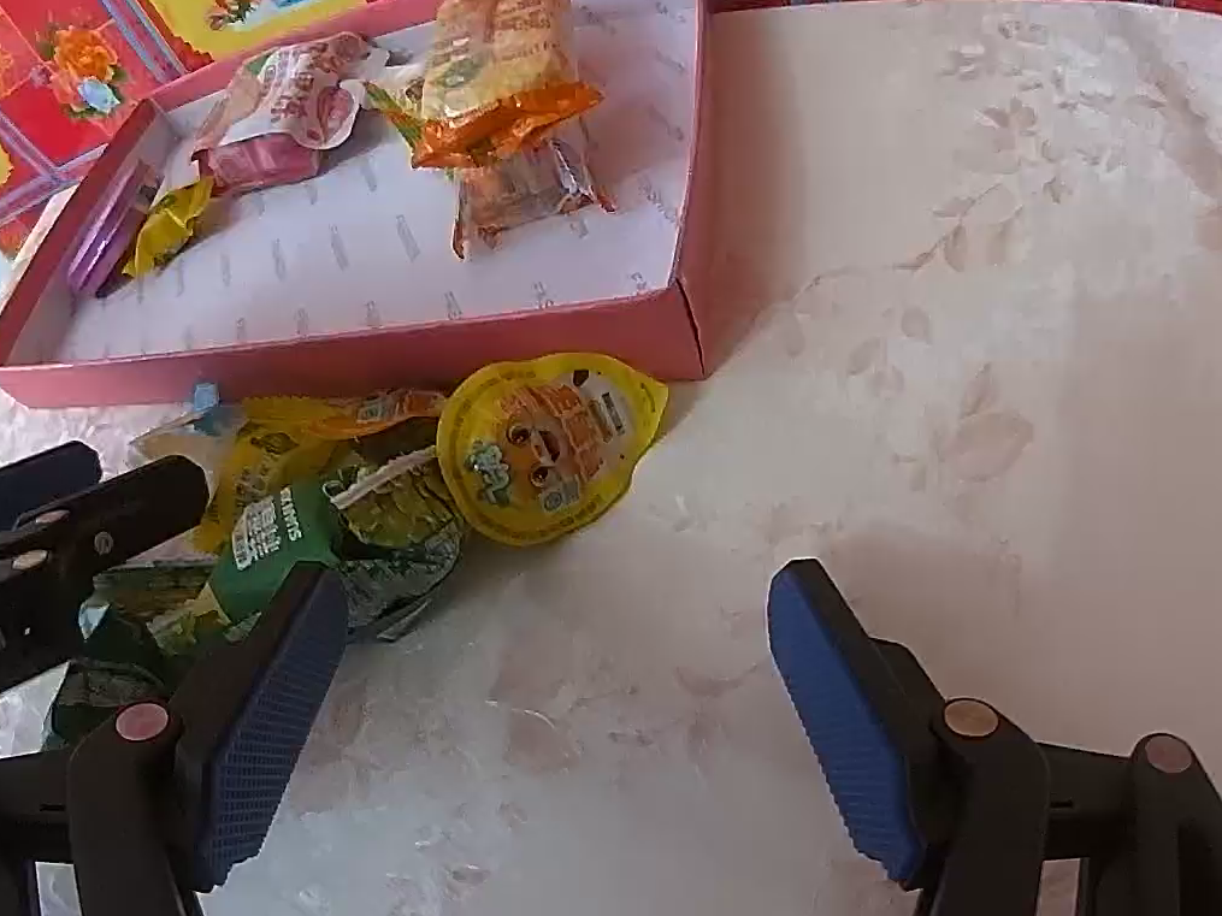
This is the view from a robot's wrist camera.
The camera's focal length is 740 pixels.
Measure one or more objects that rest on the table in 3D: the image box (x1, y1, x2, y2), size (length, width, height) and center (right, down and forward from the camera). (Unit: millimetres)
1. yellow snack package: [437, 353, 668, 546]; [44, 29, 26]; [-12, -3, 151] mm

